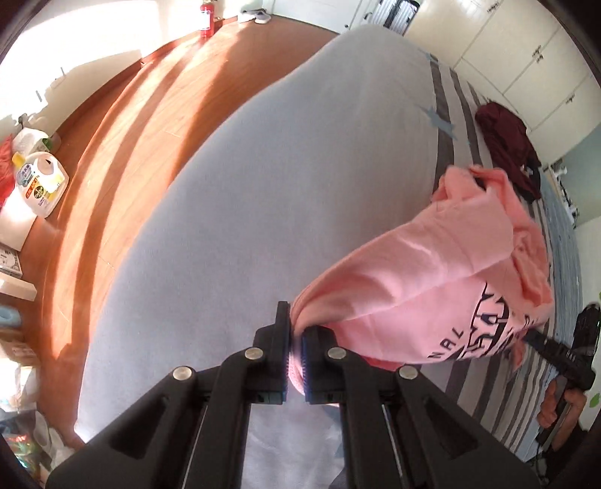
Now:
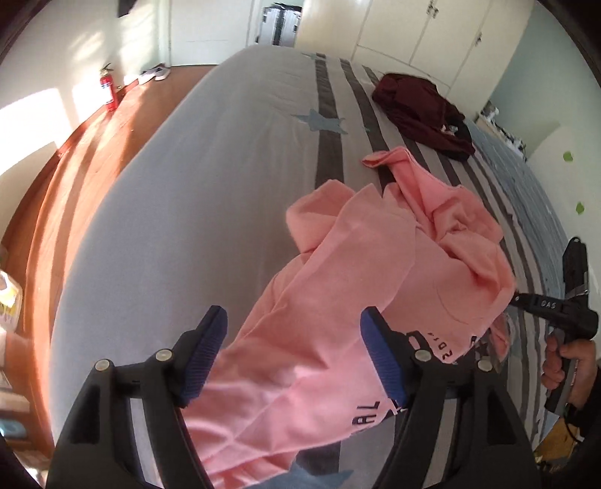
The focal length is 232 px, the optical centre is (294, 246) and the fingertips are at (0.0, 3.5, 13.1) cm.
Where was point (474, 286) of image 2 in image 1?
[522, 297]
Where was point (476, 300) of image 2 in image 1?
[523, 305]
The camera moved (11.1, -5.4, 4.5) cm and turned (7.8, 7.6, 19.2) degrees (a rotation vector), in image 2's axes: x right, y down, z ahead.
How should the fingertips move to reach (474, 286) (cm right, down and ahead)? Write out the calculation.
In image 1: (522, 297)
Lens distortion: too large to triangulate
Depth by eye ~ 18.4 cm
Right of the camera ~ 18.8 cm
Down from the camera ~ 4.2 cm
Offset = (right, down, depth) - fingertips = (18.8, 4.2, 18.4) - (0.0, 3.5, 13.1) = (18.8, 0.7, 5.3) cm
Would the fingertips close on that exact spot? no
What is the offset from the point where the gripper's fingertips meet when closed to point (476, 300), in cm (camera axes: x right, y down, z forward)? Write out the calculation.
In image 1: (523, 305)
Lens distortion: too large to triangulate
Depth by eye ~ 17.2 cm
Right of the camera ~ 18.1 cm
Down from the camera ~ 5.4 cm
Offset = (right, down, depth) - fingertips = (18.1, 5.4, 17.2) - (0.0, 3.5, 13.1) = (18.1, 1.9, 4.1) cm
Would the fingertips close on that exact spot? no
